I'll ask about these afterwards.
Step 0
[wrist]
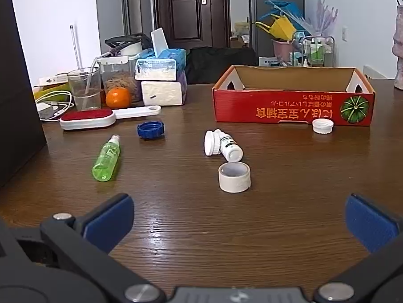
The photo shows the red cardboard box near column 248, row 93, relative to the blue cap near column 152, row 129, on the right.
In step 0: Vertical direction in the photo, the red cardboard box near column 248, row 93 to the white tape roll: down.
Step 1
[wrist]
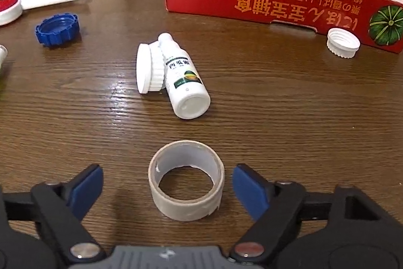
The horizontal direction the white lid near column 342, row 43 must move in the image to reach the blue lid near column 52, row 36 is left.
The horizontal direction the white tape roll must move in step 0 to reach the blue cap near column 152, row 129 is left.
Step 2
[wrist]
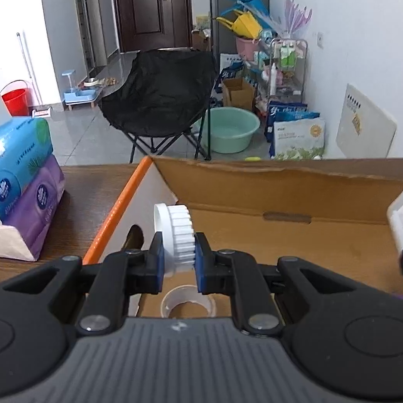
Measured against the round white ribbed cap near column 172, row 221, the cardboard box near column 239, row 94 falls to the right in the image.
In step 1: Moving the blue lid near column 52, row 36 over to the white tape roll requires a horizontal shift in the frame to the right.
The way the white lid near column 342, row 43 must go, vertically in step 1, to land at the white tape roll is down.
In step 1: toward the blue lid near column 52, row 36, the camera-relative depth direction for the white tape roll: farther
